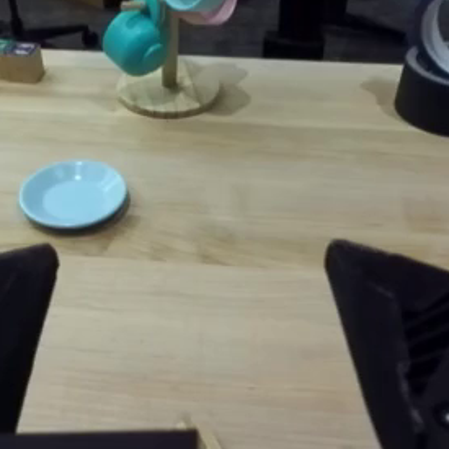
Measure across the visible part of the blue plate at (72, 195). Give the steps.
Physical size ≈ 7.8 cm
Edges: (20, 195), (126, 195)
Apparent size = 126 - 20 = 106 px
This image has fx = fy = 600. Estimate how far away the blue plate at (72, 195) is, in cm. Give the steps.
Distance = focal length * physical size / apparent size = 600 * 7.8 / 106 = 44.2 cm
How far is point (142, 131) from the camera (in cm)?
52.6
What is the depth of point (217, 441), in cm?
30.2
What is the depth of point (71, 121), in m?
0.54
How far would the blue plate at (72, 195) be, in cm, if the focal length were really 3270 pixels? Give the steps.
Distance = focal length * physical size / apparent size = 3270 * 7.8 / 106 = 240.6 cm
